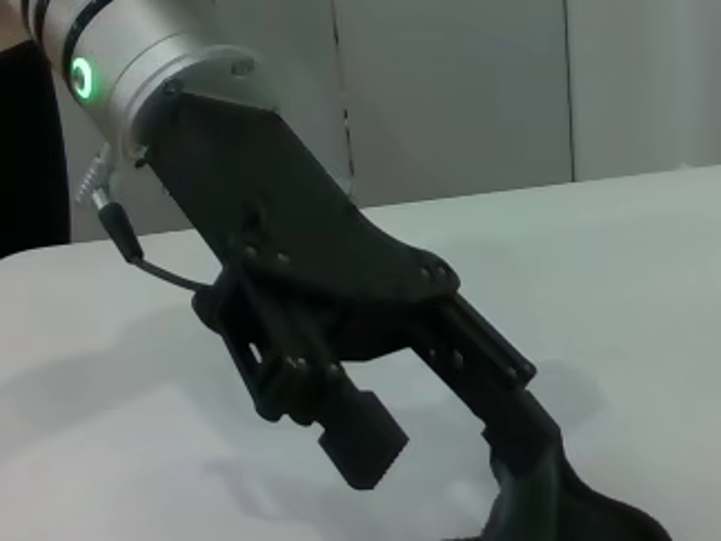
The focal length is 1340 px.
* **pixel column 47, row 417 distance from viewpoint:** 0.585 metres
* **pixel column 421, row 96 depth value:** 2.115 metres
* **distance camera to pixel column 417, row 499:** 0.503 metres
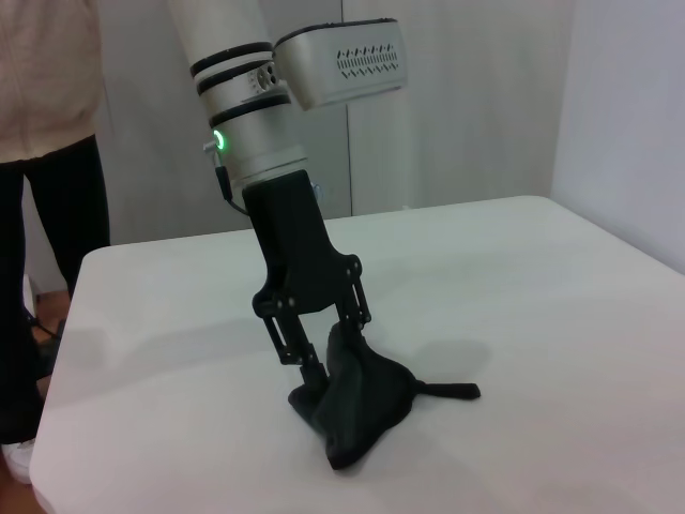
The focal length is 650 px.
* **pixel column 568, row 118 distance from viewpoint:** 0.828 metres
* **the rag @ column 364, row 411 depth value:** 0.438 metres
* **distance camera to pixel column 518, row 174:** 1.181 metres
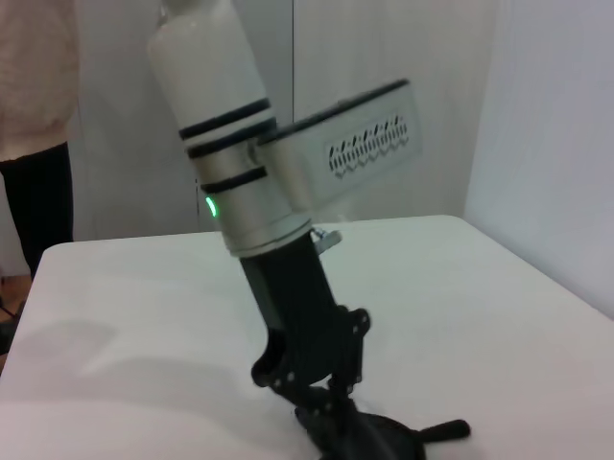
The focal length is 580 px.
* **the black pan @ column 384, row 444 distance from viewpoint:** 0.372 metres
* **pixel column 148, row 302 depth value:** 0.618 metres
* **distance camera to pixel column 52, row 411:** 0.458 metres
